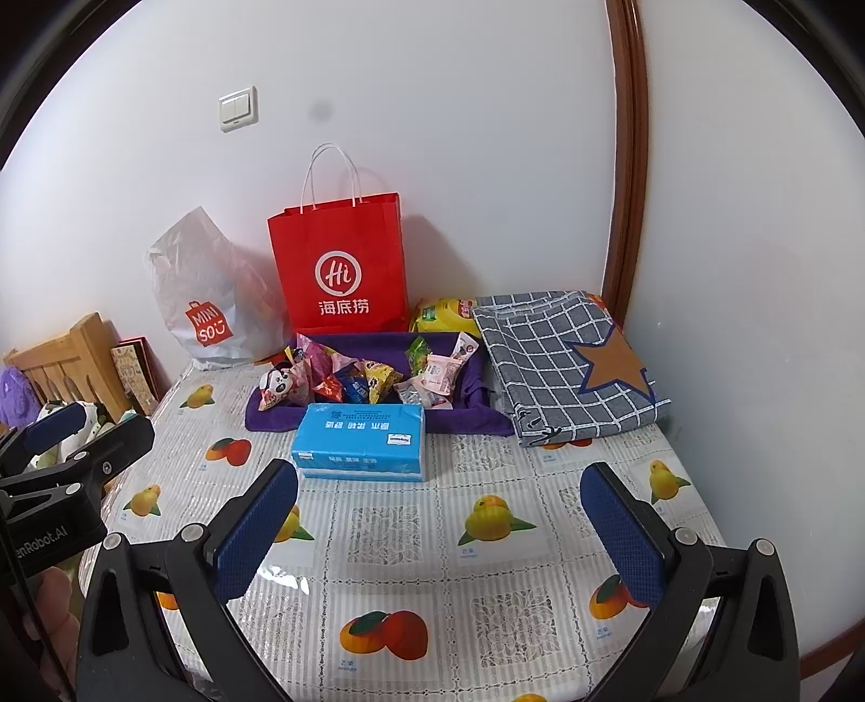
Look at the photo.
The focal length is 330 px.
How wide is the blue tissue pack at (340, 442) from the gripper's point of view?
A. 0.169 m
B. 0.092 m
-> B. 0.092 m
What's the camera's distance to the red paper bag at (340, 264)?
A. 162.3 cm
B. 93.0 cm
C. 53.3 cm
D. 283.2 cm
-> C. 53.3 cm
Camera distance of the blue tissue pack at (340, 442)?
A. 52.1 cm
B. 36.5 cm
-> B. 36.5 cm
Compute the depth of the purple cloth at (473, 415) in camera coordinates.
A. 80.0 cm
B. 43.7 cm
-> B. 43.7 cm
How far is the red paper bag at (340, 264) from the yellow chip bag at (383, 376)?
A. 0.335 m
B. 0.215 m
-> B. 0.215 m
